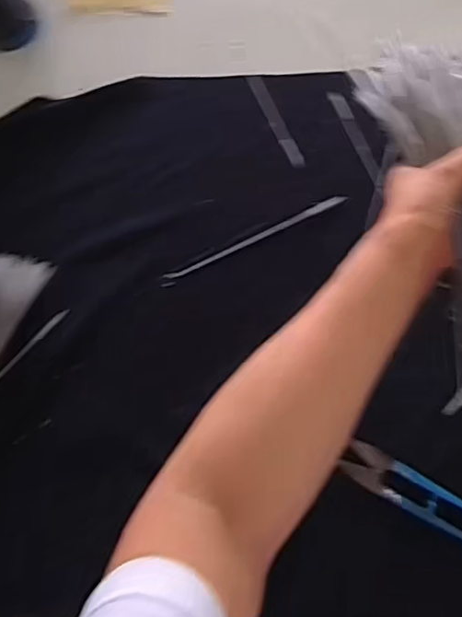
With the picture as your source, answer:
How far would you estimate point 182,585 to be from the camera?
29.9 centimetres

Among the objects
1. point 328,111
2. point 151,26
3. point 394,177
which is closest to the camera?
point 394,177

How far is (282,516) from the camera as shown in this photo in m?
0.356

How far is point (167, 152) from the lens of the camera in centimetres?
56.1

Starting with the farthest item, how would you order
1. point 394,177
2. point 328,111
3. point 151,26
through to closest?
point 151,26 → point 328,111 → point 394,177

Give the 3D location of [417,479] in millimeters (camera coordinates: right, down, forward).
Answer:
(136, 117, 455)

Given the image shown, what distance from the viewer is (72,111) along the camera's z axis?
0.578 m

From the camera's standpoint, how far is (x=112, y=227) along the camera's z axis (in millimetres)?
554

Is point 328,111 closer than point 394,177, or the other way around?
point 394,177

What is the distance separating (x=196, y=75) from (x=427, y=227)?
0.303 metres

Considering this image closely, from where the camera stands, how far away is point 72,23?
0.600 m

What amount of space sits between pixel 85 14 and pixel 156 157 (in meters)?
0.191

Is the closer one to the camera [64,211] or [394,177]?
[394,177]

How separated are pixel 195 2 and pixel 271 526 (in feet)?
1.645

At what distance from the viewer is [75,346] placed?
0.552m

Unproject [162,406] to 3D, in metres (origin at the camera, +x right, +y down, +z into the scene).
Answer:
(-0.054, 0.073, 0.539)

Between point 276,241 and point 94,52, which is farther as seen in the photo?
point 94,52

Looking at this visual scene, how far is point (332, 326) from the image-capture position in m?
0.368

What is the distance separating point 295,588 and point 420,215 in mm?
312

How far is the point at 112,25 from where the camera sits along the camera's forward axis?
59.3 cm

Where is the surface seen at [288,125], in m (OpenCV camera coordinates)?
(0.054, -0.175, 0.542)

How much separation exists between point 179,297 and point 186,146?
144 mm

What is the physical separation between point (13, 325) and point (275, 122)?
288mm
